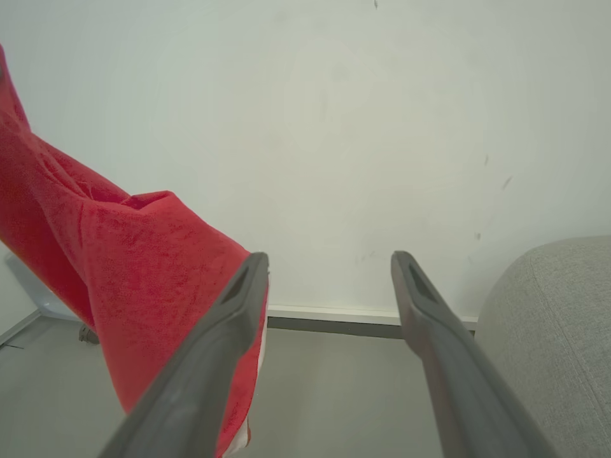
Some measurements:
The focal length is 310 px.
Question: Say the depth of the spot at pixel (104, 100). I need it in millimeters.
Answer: The spot at pixel (104, 100) sits about 603 mm away.

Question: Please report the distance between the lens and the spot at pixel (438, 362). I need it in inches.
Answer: It's about 2.6 in away.

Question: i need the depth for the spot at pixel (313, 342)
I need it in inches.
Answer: Roughly 26.2 in from the viewpoint.

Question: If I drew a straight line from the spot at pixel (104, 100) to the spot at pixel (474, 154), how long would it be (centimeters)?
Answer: 63.8 cm or so.

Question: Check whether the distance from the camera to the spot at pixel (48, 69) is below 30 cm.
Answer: no

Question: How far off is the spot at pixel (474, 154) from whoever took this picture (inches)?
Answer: That's 17.0 in.

